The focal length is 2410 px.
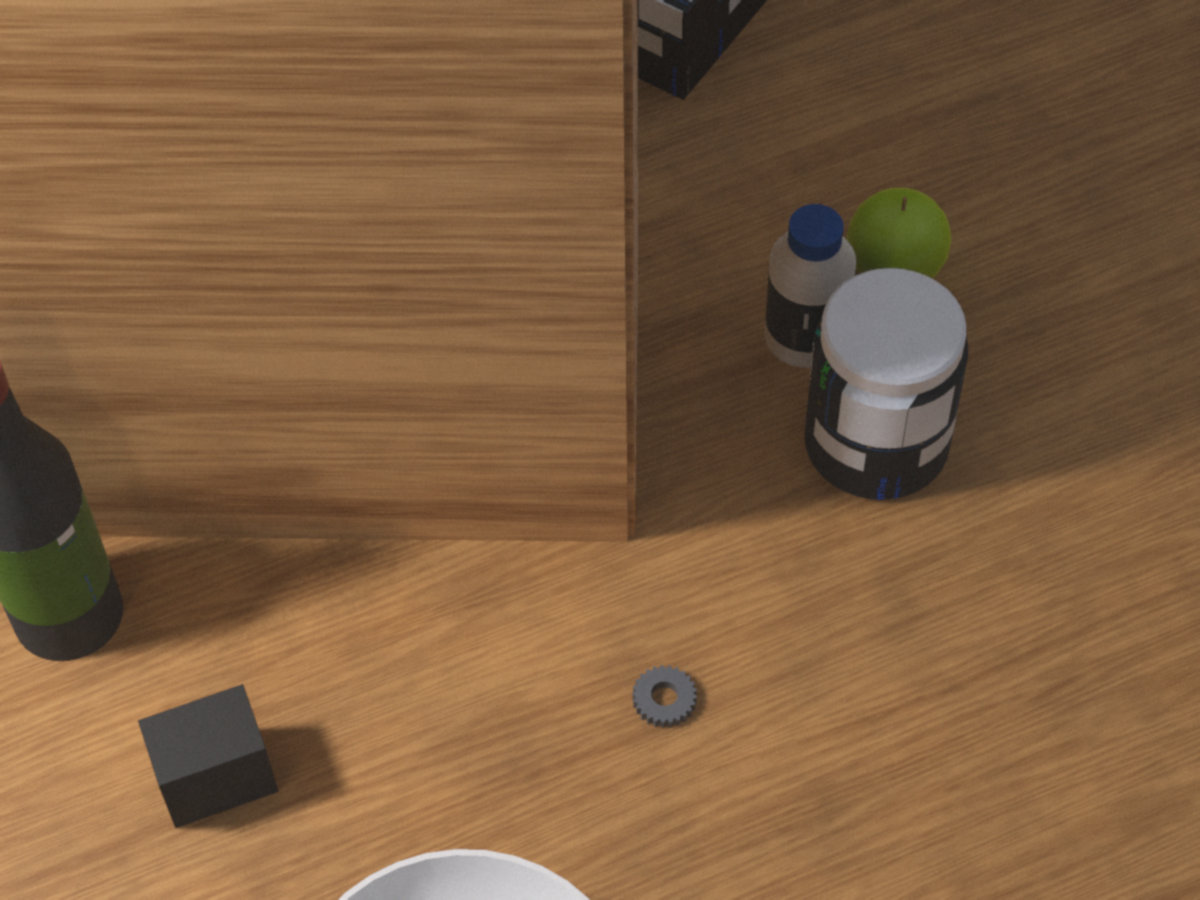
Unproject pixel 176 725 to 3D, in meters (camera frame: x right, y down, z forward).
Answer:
(-0.213, 0.139, 1.212)

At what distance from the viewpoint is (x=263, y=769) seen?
122.1cm

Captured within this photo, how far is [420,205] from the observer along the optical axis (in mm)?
1082

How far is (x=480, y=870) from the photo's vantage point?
1177 millimetres

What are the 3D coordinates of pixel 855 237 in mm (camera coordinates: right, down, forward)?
(147, -123, 1389)

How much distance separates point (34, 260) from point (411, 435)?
8.66 inches

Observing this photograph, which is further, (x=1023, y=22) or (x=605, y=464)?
(x=1023, y=22)

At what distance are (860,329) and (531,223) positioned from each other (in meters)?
0.241

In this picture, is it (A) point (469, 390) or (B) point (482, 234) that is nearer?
(B) point (482, 234)

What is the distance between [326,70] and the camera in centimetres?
100.7

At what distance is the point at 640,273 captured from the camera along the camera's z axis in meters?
1.427

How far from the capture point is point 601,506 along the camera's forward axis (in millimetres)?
1296

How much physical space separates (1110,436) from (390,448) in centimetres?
41.2

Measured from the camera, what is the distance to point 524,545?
1.326 meters

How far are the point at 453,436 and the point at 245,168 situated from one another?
228 mm

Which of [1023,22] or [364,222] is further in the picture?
[1023,22]

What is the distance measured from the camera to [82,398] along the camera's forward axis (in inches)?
47.94
